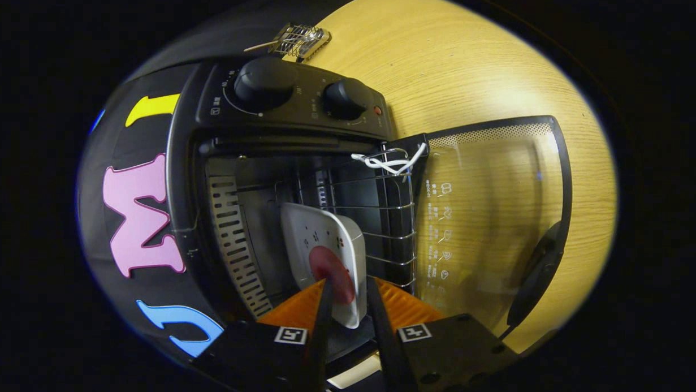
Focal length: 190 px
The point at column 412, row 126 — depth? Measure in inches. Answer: It's roughly 7.0 inches from the lens.
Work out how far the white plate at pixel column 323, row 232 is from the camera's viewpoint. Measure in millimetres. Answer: About 166 millimetres.
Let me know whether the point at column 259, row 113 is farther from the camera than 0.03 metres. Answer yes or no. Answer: yes
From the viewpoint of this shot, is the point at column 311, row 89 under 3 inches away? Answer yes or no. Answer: no
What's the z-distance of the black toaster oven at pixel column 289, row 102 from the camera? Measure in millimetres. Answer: I'd say 95 millimetres.
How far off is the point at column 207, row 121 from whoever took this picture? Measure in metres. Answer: Approximately 0.064 metres.
